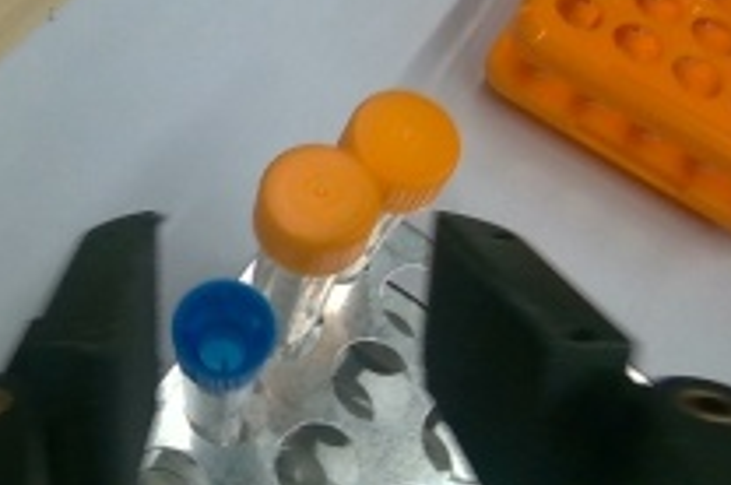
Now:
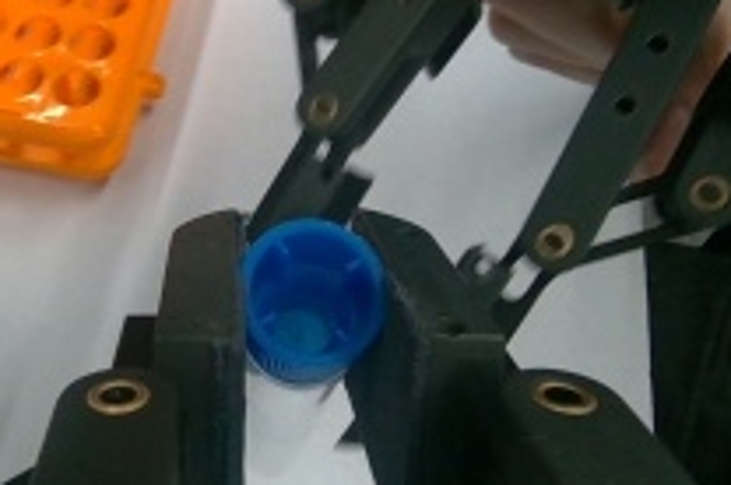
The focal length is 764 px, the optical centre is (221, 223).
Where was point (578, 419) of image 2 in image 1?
on the gripper
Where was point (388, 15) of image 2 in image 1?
out of view
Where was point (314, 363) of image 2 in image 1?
moved
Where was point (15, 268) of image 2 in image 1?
[638, 303]
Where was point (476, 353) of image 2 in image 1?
on the gripper
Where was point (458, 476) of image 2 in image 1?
on the gripper
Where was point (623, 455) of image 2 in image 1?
on the gripper
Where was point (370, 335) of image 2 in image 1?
on the gripper
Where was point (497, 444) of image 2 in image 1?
on the gripper
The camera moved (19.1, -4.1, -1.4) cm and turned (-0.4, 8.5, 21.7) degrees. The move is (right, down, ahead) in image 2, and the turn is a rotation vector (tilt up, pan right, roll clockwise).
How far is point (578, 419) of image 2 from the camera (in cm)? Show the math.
Match in image 1: it moves with the camera, so can't triangulate
Estimated depth ≈ 6.7 cm
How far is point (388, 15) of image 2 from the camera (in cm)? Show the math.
Match in image 1: out of view, so can't triangulate
Estimated depth ≈ 13.3 cm
